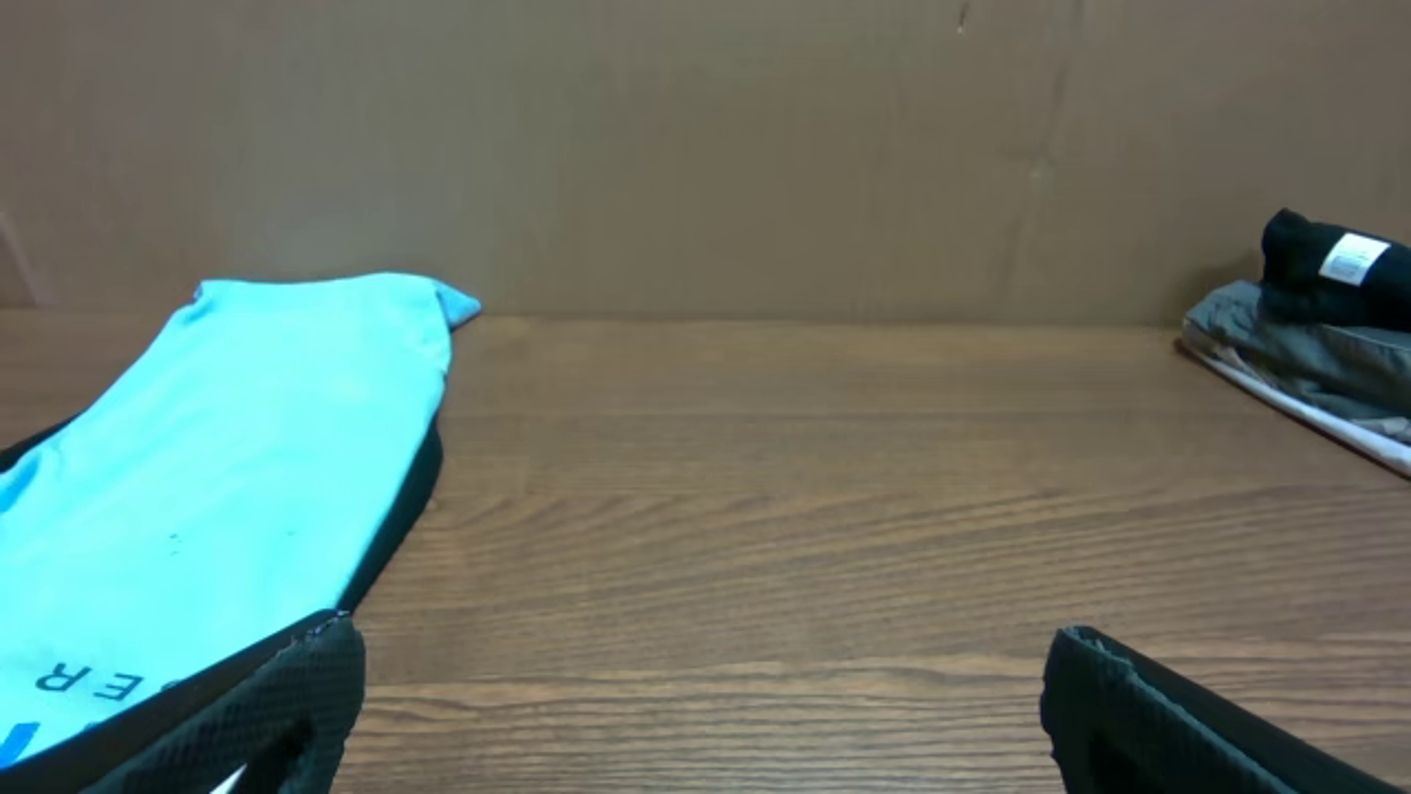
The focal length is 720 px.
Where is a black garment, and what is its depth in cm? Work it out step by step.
Position in the image: (1306, 296)
Edges: (1332, 322), (1340, 228)
Size in the image = √((1340 − 1332)² + (322 − 228)²) = 94 px
Actual size ≈ 7.0 cm
Distance from the camera = focal length × actual size / size in the image = 720 × 7.0 / 94 = 53.6 cm
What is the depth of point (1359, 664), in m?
0.33
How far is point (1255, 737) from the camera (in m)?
0.06
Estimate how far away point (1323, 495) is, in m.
0.46
